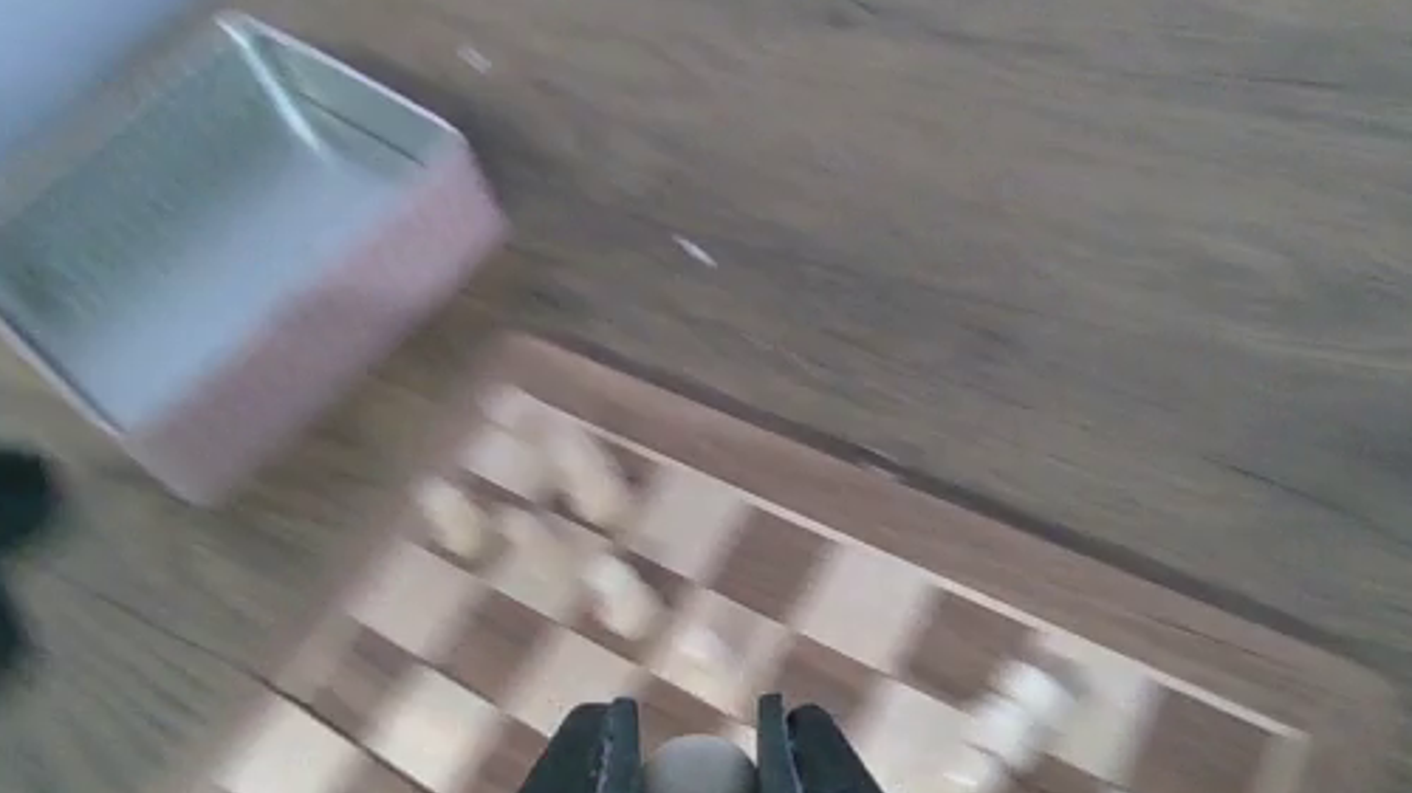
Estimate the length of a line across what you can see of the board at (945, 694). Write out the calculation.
Actual size ≈ 30.8 cm
Opposite edges: (264, 694), (1387, 694)
Size in pixels = 1387 - 264 = 1123 px
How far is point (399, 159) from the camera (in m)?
0.498
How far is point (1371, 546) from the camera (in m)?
0.315
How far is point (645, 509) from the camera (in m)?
0.344
